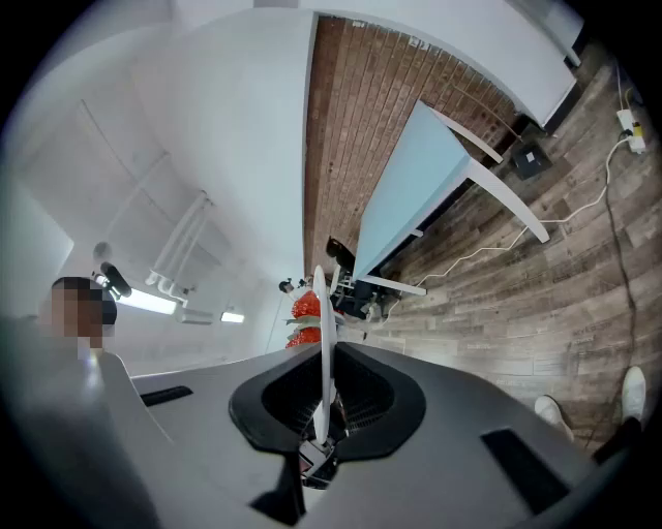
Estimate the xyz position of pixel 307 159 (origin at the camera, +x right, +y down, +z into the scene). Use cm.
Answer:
(-21.1, -94.3, 121.4)

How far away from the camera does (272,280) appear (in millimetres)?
4718

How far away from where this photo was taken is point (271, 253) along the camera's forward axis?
299.6 centimetres

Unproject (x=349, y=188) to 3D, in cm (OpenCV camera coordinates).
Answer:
(17.2, -75.8, 142.6)

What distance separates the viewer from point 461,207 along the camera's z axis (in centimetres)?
106.1

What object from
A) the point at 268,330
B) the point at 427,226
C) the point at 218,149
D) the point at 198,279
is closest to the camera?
the point at 218,149

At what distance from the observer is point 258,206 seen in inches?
68.70

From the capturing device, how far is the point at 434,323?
1153 mm

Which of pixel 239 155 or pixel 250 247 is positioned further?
pixel 250 247

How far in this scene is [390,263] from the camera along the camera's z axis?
7.611 feet

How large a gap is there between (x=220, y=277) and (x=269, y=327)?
78.43 inches

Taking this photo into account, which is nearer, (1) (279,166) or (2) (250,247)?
(1) (279,166)

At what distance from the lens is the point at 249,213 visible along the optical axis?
1.91 metres

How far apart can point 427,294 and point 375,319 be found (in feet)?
3.97

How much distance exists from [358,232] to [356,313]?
4.106 feet

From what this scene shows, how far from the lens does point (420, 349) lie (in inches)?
48.17

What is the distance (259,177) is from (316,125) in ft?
2.44

